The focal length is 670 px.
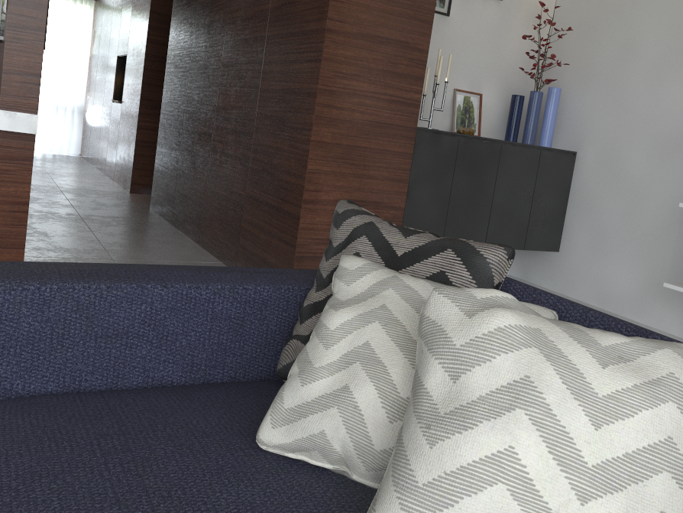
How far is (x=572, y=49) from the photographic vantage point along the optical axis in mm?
3866

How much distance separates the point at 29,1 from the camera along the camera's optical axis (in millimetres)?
1988

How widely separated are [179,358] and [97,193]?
497 centimetres

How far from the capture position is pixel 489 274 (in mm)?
1281

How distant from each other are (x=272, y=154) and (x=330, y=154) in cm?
43

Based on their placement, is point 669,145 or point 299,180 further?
point 669,145

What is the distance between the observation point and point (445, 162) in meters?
3.38

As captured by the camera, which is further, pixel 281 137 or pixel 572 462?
pixel 281 137

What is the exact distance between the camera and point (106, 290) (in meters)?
1.27

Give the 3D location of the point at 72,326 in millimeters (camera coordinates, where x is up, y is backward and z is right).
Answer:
(-128, -1253, -495)

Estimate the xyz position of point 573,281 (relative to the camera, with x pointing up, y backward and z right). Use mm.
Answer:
(-140, -3842, 1310)

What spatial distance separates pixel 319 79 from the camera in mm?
2911

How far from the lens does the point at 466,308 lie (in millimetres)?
962

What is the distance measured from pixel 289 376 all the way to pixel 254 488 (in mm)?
210

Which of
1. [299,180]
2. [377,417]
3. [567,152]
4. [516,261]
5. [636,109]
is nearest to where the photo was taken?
[377,417]

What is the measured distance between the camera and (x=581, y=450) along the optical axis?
82cm

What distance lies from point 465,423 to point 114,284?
28.9 inches

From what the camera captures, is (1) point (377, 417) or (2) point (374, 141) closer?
(1) point (377, 417)

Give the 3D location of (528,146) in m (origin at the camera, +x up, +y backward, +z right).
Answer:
(0.60, -3.64, 1.02)

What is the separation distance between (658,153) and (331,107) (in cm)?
170

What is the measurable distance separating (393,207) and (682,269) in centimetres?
142

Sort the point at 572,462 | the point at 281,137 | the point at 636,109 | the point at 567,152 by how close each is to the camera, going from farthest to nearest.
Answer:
the point at 567,152, the point at 636,109, the point at 281,137, the point at 572,462

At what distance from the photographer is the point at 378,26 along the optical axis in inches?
118
